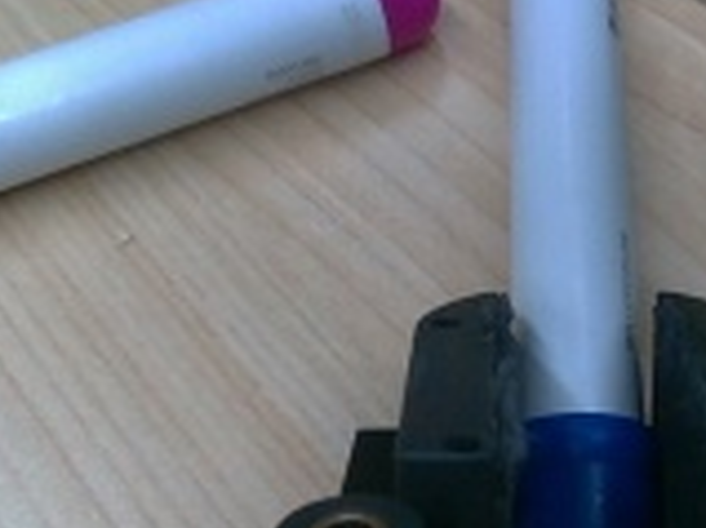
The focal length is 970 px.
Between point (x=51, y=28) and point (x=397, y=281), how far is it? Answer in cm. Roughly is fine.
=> ~7 centimetres.
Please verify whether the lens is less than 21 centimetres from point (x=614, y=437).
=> Yes.
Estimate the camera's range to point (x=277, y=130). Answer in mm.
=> ~138 millimetres.
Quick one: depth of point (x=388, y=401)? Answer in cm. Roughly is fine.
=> ~12 centimetres.
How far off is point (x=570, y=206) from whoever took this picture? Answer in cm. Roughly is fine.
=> ~10 centimetres.
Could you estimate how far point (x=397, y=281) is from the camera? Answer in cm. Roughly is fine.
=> ~13 centimetres.
